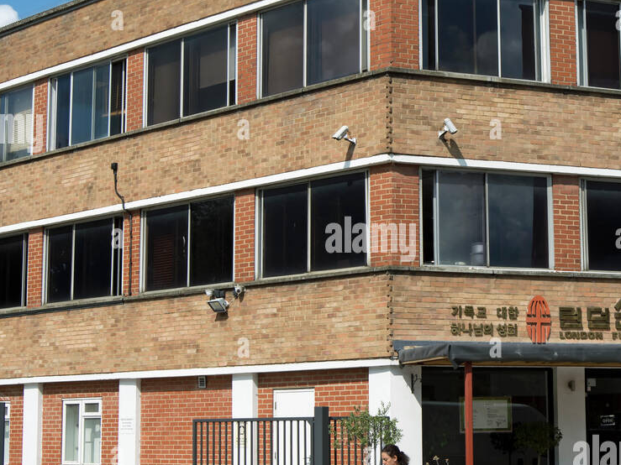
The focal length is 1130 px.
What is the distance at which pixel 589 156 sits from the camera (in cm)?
1994

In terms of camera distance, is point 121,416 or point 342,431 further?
point 121,416

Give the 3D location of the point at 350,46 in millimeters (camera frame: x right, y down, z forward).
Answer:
(707, -3239, 19749)

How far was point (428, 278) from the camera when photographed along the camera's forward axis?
18.5 metres

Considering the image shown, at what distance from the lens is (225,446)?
63.0 ft

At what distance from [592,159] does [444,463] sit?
609 centimetres

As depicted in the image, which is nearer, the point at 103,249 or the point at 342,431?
the point at 342,431

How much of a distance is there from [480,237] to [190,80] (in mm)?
6890

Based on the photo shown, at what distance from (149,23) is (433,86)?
697cm

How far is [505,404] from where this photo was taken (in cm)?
1890

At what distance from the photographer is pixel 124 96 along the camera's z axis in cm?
2354

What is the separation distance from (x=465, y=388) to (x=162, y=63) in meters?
9.63

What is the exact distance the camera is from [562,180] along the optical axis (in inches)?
779

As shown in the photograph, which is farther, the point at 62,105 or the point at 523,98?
the point at 62,105

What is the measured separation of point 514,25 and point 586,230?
3882 millimetres

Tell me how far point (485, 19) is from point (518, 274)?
4.58 m

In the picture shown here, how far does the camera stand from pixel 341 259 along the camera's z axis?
19246mm

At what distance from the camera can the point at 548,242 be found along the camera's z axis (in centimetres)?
1963

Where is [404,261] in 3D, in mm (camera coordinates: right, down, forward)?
(1552, 478, 18518)

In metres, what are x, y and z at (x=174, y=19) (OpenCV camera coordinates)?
(-2.70, -4.23, 22.79)

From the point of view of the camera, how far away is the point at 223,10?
21.9 metres
